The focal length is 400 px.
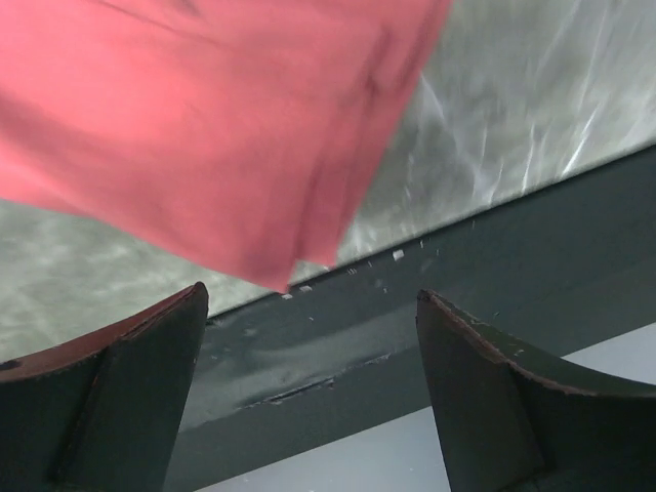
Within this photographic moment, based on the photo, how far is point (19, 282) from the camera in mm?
201

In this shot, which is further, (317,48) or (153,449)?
(317,48)

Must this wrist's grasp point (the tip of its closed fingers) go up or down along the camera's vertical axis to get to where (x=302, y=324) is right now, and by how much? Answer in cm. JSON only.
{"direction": "down", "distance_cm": 2.5}

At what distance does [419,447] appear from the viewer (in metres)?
0.28

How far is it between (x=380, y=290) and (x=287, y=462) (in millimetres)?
148

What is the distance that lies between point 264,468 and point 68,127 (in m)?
0.24

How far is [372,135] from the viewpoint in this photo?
0.605ft

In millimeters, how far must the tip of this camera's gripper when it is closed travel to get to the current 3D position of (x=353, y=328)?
87

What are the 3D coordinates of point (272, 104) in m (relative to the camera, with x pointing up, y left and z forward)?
(0.063, 0.024, 0.174)

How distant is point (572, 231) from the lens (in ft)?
0.70

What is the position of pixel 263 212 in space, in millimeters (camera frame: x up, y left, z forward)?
(17, 30, 196)

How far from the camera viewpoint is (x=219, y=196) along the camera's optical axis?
0.625 ft

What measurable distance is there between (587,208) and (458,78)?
102mm

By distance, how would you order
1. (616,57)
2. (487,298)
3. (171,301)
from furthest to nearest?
(487,298)
(616,57)
(171,301)

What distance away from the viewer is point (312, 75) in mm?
170

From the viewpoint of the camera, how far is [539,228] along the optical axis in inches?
8.37

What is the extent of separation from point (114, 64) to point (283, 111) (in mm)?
71

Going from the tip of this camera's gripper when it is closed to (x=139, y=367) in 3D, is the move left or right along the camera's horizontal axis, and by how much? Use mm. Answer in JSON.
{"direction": "left", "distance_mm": 40}

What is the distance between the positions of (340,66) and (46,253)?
0.17 meters

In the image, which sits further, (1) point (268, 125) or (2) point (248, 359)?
(2) point (248, 359)

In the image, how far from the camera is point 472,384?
0.09 metres

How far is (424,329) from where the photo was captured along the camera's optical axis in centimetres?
13.8

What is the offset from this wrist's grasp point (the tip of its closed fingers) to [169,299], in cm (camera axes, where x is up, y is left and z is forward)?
(0.1, 4.4, -2.2)

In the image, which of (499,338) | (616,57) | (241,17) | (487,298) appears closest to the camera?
(499,338)

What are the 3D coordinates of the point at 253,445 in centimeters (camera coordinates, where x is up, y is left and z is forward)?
(-12.9, 4.8, 26.2)

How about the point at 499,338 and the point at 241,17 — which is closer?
the point at 499,338

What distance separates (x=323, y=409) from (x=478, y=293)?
11.9cm
